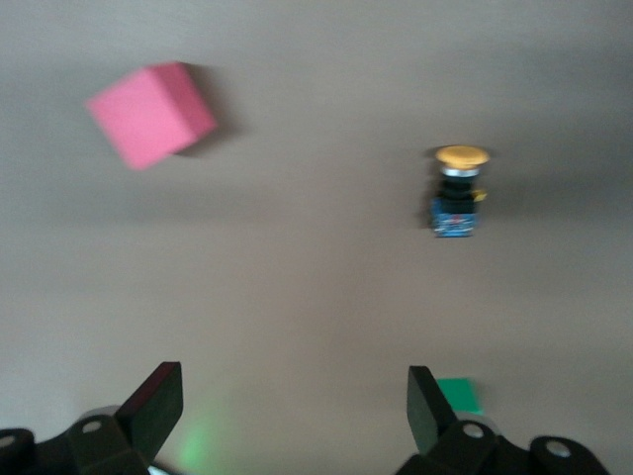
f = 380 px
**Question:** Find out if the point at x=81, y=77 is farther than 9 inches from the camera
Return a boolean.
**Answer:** true

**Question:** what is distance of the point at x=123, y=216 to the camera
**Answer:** 39.2 centimeters from the camera.

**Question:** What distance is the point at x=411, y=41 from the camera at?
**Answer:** 30.3 centimeters.

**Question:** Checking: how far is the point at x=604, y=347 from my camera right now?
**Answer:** The point at x=604, y=347 sits about 44.5 centimeters away.

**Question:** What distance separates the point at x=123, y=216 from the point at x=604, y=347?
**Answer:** ~55.9 centimeters

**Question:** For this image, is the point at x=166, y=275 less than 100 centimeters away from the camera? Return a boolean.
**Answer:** true

